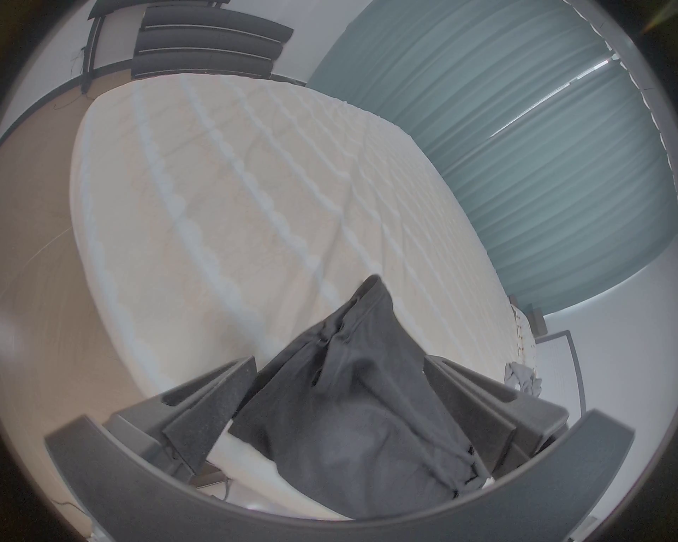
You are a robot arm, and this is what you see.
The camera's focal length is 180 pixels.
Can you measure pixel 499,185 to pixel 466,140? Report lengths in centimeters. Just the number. 42.1
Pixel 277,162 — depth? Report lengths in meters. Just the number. 0.197
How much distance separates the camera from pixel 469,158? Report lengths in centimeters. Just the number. 106.5
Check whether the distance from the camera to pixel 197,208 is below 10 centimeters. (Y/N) N.
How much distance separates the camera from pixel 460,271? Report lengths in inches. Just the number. 17.7
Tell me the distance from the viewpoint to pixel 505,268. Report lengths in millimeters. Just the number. 1259
